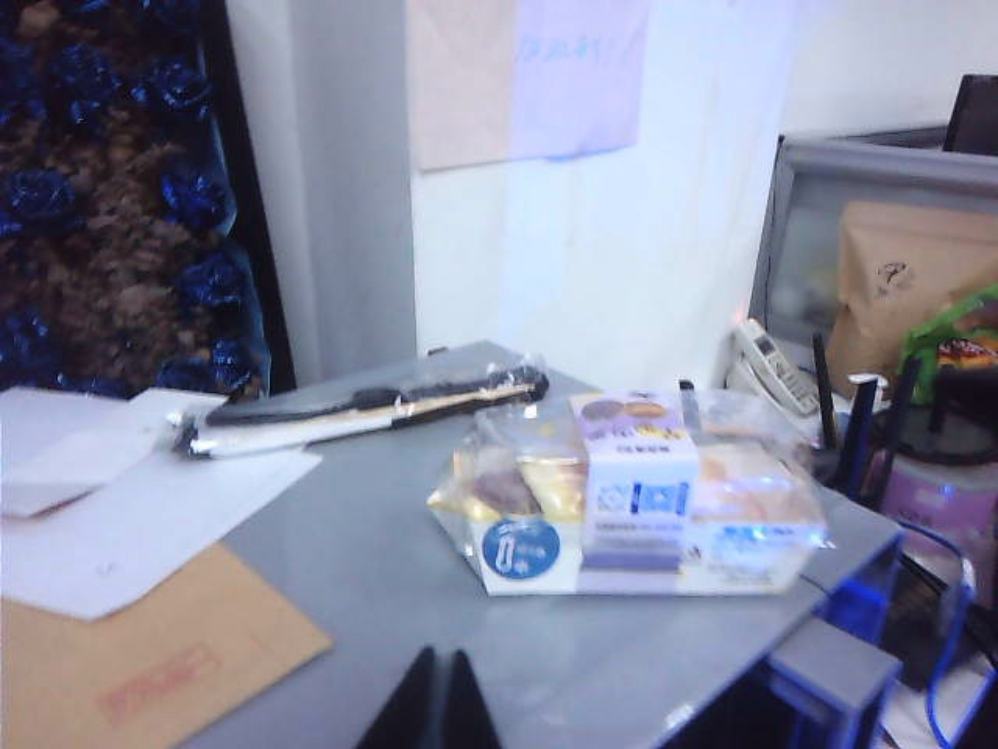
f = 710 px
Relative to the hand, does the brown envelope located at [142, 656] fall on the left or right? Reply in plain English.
Left, judging by the image.
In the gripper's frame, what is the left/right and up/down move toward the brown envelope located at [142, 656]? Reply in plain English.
Move 12.0 cm to the left and 12.5 cm down.
